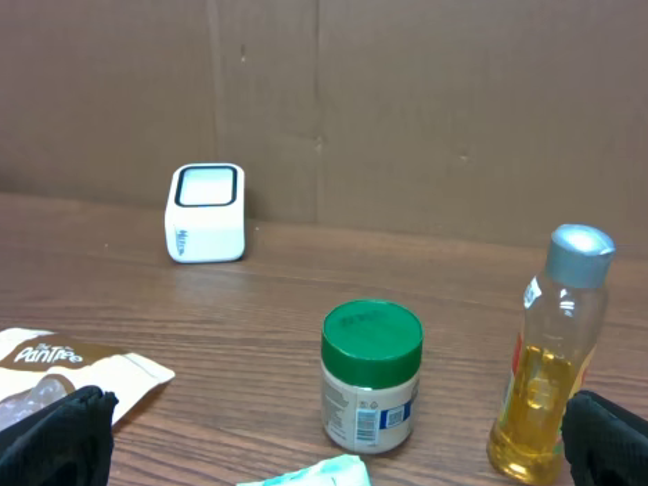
1. What's the camera depth reading for the green-lidded jar at <374, 377> in m? A rough figure will do.
0.27 m
